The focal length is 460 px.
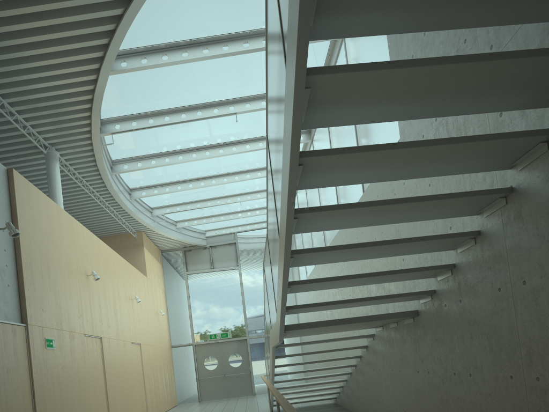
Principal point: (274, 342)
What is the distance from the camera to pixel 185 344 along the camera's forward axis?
16.6m

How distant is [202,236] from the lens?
54.6 ft

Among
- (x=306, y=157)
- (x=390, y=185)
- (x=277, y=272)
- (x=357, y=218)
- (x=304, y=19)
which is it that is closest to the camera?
(x=304, y=19)

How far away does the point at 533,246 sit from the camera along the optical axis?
2943 millimetres

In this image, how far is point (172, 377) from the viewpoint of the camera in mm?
16089

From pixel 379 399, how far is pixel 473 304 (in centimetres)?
341

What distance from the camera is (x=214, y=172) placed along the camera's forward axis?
37.8ft

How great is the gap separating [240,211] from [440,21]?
44.4 ft

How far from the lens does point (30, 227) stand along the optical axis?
20.6 ft

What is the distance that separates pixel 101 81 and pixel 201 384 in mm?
11563

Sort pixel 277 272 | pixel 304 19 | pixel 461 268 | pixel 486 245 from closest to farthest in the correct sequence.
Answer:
pixel 304 19 < pixel 486 245 < pixel 461 268 < pixel 277 272

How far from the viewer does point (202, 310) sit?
1671 cm

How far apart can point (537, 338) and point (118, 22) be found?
18.5 feet

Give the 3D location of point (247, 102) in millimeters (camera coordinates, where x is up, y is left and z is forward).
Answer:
(4423, 500, 8411)

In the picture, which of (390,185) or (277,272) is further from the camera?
(390,185)

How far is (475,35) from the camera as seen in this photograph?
10.9 ft

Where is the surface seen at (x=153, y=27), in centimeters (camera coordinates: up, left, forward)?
(426, 164, 616)

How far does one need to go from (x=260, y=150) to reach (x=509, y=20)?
30.5 feet

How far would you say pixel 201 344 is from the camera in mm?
16695

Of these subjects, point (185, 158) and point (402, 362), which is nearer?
point (402, 362)

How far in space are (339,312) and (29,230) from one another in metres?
5.62

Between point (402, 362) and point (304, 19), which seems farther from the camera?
point (402, 362)

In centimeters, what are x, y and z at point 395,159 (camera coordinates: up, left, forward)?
(108, -72, 269)
